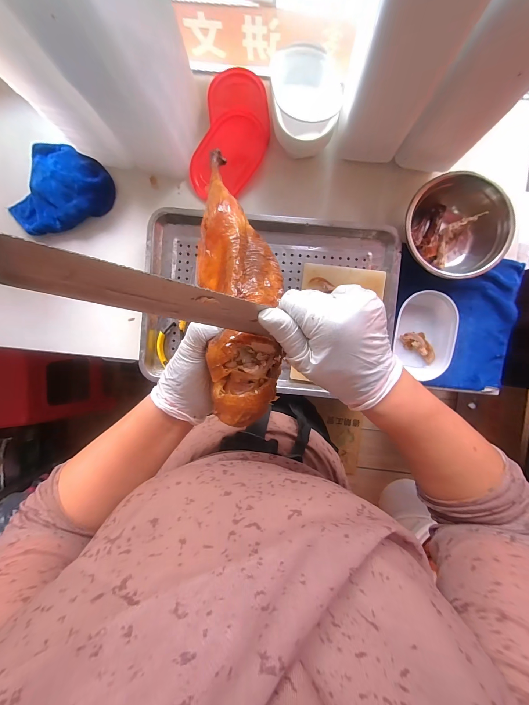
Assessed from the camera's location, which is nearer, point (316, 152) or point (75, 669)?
point (75, 669)

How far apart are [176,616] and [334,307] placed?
22.2cm

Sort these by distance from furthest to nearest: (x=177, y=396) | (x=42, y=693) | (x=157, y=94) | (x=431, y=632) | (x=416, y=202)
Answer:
1. (x=416, y=202)
2. (x=157, y=94)
3. (x=177, y=396)
4. (x=431, y=632)
5. (x=42, y=693)

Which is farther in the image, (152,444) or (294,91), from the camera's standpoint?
(294,91)

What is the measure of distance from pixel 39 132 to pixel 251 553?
90.4cm

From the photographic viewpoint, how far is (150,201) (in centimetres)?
56.3

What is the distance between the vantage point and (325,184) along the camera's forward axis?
1.782 ft

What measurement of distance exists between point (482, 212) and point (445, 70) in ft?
0.778

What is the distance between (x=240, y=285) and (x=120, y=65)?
347mm

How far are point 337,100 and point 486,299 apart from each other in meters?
0.498

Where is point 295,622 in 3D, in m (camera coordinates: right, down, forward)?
(0.017, 0.147, 0.141)

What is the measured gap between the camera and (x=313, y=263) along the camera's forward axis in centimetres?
50.7

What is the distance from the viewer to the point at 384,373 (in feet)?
0.731

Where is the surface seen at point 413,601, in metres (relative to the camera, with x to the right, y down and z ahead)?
(0.092, 0.155, 0.162)

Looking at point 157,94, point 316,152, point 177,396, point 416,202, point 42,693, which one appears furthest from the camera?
point 316,152

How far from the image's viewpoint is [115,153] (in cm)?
50.5

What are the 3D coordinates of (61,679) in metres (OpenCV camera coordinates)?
(-0.099, 0.160, 0.127)

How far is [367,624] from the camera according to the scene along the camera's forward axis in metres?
0.160

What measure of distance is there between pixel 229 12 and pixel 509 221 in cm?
60.8

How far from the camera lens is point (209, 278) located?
0.952ft

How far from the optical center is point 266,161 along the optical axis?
0.534 m

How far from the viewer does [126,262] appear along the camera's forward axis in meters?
0.585

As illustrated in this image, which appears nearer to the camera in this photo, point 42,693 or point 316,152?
point 42,693
